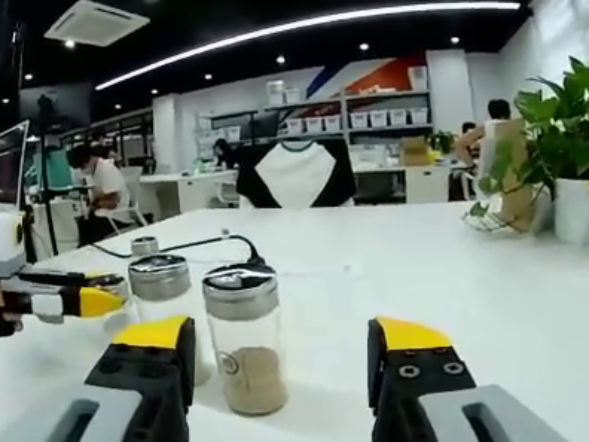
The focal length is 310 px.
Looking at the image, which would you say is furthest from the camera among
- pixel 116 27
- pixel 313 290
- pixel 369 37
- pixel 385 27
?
pixel 369 37

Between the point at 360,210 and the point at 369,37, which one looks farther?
the point at 369,37

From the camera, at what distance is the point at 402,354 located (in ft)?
0.274

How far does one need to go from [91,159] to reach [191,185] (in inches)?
57.30

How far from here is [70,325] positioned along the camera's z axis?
34.2 centimetres

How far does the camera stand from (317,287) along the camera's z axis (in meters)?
0.472

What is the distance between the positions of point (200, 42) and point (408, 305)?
4790mm

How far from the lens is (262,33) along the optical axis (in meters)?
3.523

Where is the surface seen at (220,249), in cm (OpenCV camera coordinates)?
(-16.8, 6.7, 71.0)

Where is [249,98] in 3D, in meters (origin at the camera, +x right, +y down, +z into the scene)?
(-0.829, -2.228, 5.414)

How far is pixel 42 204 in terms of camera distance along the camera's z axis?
162.9 centimetres

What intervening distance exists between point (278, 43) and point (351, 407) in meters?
5.429

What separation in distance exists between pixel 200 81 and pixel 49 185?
14.914 feet

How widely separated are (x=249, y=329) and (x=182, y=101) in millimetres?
6306

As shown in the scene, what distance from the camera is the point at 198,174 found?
3.725m

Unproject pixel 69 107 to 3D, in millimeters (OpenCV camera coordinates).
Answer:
(-1516, -711, 1609)

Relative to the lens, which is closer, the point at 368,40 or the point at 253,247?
the point at 253,247

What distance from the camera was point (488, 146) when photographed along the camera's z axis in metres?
2.040

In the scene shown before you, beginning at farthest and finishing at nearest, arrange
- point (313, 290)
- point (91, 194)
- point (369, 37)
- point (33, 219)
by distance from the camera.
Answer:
point (369, 37) > point (91, 194) > point (33, 219) > point (313, 290)

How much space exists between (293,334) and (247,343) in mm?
154

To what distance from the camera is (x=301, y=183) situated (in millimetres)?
1240

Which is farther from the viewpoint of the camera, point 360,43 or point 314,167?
point 360,43

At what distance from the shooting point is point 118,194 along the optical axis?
2.265 metres
